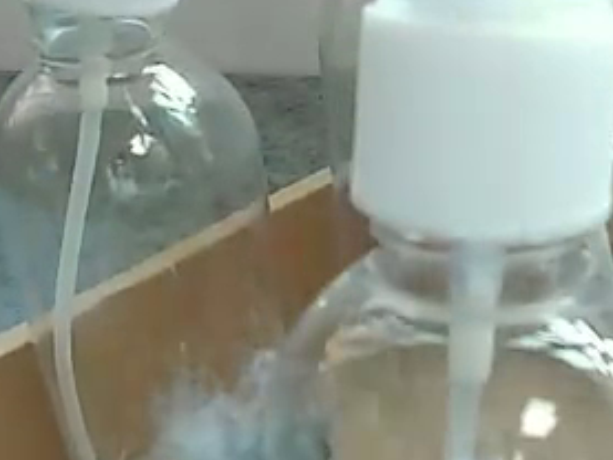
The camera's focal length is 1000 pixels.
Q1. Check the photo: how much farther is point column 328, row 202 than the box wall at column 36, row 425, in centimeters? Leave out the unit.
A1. 4.7

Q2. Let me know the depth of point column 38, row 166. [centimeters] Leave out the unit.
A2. 14.2

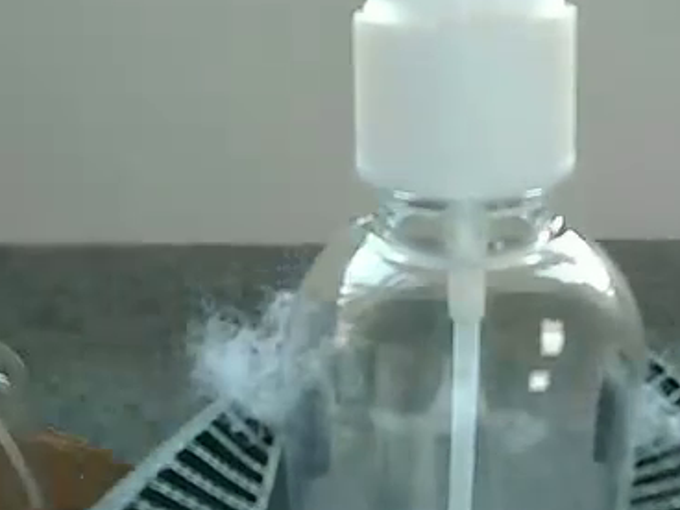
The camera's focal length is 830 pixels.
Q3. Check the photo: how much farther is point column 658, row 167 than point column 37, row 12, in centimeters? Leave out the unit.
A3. 12.1

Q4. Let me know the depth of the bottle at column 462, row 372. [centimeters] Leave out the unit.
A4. 9.0

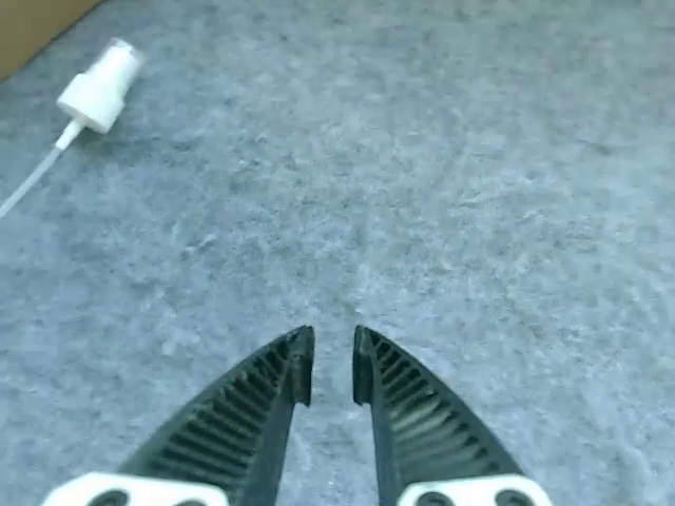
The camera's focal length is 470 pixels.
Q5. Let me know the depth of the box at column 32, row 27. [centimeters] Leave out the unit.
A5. 21.4

